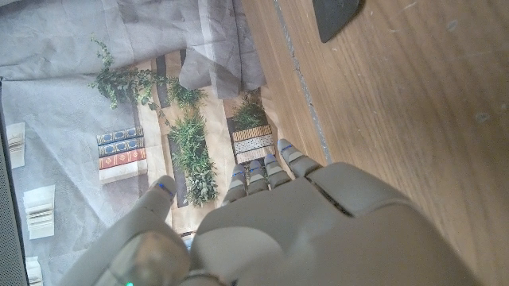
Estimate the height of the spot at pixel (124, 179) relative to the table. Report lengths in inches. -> About 19.5 in.
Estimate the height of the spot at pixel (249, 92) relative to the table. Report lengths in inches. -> About 2.5 in.
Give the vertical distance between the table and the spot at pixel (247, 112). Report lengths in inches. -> About 3.5 in.
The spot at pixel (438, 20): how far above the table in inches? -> About 0.0 in.
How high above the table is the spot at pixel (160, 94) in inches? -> About 13.0 in.
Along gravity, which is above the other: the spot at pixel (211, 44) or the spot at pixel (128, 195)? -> The spot at pixel (128, 195).
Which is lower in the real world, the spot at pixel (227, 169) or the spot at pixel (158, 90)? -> The spot at pixel (227, 169).
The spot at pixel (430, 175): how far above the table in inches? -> About 0.0 in.
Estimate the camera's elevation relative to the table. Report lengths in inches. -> About 4.7 in.
